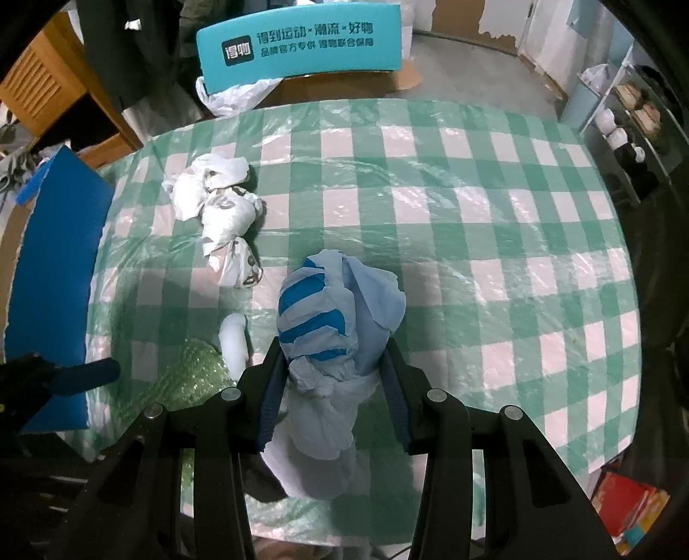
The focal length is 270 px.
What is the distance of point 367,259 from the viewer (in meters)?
0.207

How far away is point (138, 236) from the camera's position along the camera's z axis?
21.3cm

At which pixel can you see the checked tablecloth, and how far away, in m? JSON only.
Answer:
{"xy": [474, 216], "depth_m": 0.206}

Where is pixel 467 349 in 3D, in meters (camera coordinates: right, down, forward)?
(0.101, 0.054, 0.178)

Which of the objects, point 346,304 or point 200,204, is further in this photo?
point 200,204

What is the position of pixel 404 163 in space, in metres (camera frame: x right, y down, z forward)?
(0.065, -0.106, 0.222)

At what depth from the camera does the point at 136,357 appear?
0.601ft

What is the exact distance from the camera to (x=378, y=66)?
341 millimetres

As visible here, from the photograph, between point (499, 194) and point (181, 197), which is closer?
point (181, 197)

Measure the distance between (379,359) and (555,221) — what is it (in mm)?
237

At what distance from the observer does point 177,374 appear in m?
0.170

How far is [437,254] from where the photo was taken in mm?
203

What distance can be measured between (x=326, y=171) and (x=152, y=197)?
0.187m

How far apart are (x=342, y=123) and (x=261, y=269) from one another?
161 millimetres

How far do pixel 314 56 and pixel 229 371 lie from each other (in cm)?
45.8

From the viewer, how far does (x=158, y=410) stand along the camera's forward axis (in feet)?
0.204

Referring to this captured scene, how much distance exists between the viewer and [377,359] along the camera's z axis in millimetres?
106

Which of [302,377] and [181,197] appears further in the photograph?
[181,197]
